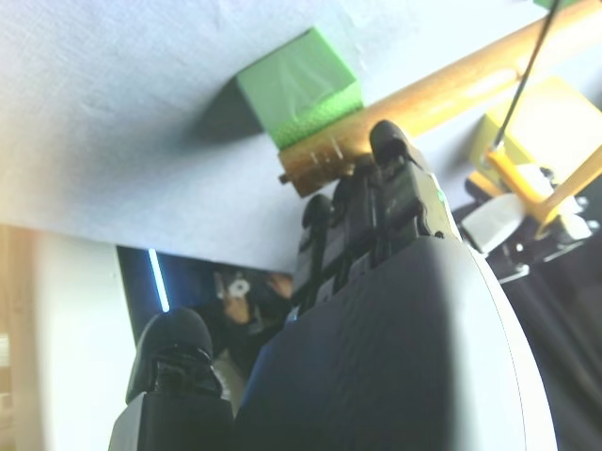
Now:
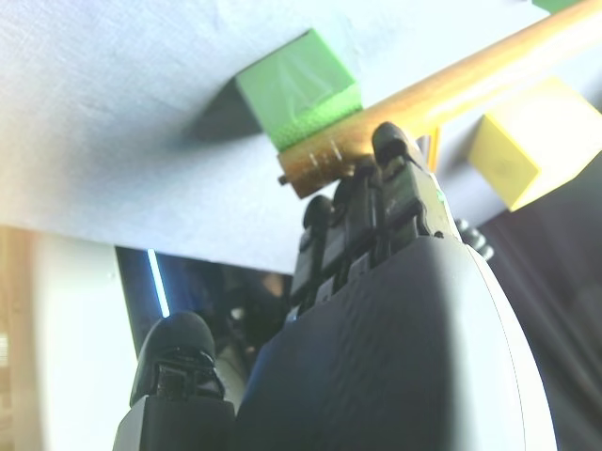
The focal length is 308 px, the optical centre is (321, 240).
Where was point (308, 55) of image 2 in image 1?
[310, 54]
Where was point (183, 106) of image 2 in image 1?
[185, 105]
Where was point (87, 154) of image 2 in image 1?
[89, 153]
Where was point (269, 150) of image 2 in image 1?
[270, 149]
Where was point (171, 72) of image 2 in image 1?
[173, 71]
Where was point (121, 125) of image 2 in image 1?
[123, 124]
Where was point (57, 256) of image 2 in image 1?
[58, 256]
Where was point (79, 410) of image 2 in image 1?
[80, 409]
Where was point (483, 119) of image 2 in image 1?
[485, 118]
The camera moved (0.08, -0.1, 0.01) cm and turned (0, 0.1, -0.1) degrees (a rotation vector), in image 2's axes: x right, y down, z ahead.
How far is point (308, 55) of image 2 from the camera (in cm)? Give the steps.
Same point in image 1: (310, 54)
Lens distortion: small
Corrected for the turn = (310, 54) rotated by (0, -0.1, 0.1) degrees = (310, 54)
Parallax in x = 310 - 308 = 2 px, too small to triangulate
Depth: about 21.7 cm
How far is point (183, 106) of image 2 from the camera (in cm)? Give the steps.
Same point in image 1: (185, 105)
Lens distortion: small
Corrected for the turn = (185, 105) rotated by (0, -0.1, 0.1) degrees = (185, 105)
Parallax in x = 185 - 183 = 2 px, too small to triangulate
Depth: about 22.8 cm
